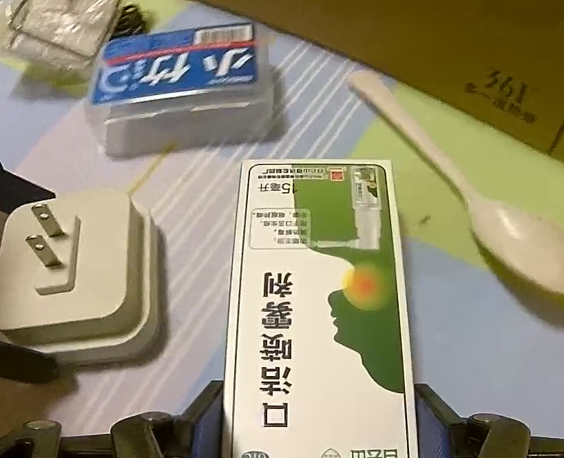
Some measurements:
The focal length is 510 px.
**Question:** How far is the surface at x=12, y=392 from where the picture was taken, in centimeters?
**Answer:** 18.6 centimeters.

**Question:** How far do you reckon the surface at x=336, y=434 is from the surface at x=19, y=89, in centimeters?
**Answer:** 28.1 centimeters.

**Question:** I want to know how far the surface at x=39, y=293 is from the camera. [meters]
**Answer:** 0.171 meters.

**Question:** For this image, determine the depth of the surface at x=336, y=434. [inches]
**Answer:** 4.5 inches.

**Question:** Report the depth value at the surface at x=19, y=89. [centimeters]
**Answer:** 28.4 centimeters.

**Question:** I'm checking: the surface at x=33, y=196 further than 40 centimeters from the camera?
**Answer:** No.

